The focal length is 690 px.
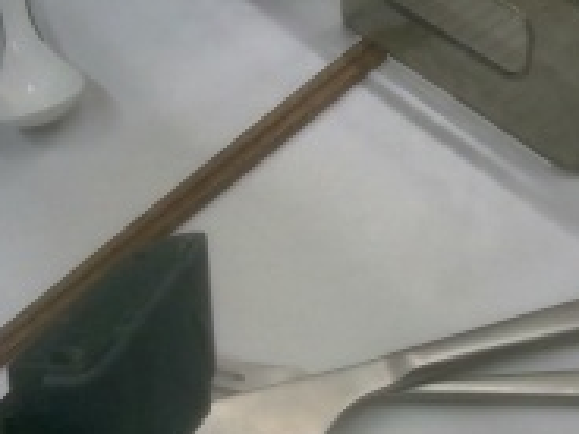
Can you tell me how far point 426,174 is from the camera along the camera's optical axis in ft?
0.910

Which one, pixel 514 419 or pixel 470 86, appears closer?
pixel 514 419

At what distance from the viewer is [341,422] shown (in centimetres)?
21.6

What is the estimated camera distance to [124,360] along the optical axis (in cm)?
7.5

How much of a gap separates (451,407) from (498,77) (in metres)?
0.133

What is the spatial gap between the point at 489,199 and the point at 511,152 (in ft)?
0.093

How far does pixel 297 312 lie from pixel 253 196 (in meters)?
0.059

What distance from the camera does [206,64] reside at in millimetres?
340

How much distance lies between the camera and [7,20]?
14.13 inches

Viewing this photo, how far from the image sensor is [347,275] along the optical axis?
9.91 inches

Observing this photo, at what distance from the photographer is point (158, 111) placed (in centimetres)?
32.2

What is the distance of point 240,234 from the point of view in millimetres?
271

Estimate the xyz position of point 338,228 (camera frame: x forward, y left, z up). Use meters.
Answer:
(0.266, -0.020, -0.004)

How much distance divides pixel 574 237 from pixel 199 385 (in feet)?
0.634

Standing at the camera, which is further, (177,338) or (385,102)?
(385,102)

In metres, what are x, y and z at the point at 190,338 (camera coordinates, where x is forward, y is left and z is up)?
(0.094, 0.013, -0.016)

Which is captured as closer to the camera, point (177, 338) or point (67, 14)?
point (177, 338)

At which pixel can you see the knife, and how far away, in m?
(344,400), 0.207 m
